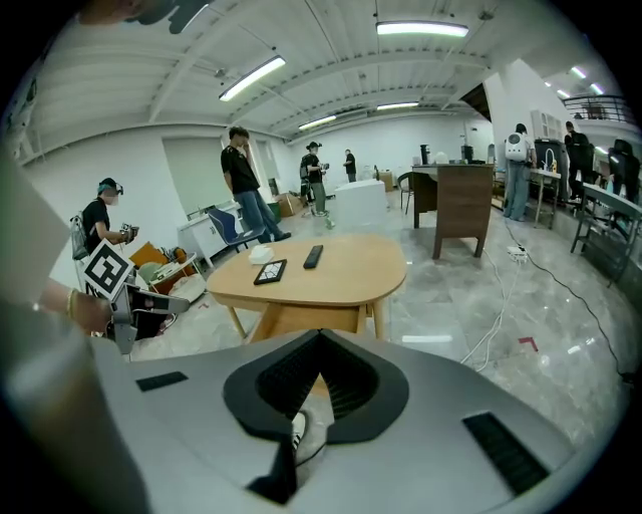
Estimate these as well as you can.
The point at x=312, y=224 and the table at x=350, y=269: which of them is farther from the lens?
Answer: The point at x=312, y=224 sits farther back.
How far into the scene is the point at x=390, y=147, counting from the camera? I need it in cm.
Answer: It's 399.7cm away.
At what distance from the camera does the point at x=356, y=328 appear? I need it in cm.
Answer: The camera is 43.0cm from the point at x=356, y=328.
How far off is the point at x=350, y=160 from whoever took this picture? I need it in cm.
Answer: The depth is 416.4cm.
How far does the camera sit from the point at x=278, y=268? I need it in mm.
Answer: Looks like 624mm.
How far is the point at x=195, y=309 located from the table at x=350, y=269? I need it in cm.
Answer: Around 163.3cm, point to point.
